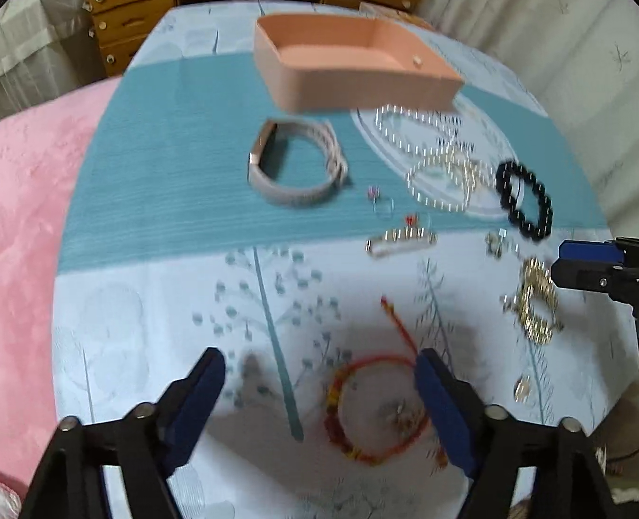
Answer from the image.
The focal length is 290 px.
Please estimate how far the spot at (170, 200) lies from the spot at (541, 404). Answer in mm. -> 308
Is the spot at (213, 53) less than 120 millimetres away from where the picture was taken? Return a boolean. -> False
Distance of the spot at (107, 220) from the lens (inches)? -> 5.9
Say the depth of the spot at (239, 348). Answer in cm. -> 13.9
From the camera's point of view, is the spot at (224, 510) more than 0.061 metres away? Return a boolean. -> True
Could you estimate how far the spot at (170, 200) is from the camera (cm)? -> 16.2
